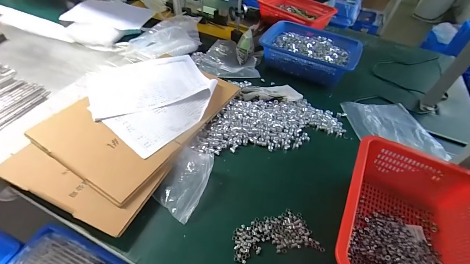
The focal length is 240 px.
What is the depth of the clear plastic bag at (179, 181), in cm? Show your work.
Edge pixels: (213, 154), (172, 216)
Physical size: about 14.8 cm
Size in pixels = sqrt((213 - 172)^2 + (216 - 154)^2) = 74 px
Distance = focal length * physical size / size in pixels = 240 * 14.8 / 74 = 48.0 cm
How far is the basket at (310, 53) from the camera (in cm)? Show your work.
Edge pixels: (260, 38), (355, 67)
Physical size: about 35.5 cm
Size in pixels = sqrt((355 - 260)^2 + (67 - 38)^2) = 99 px
Distance = focal length * physical size / size in pixels = 240 * 35.5 / 99 = 86.1 cm
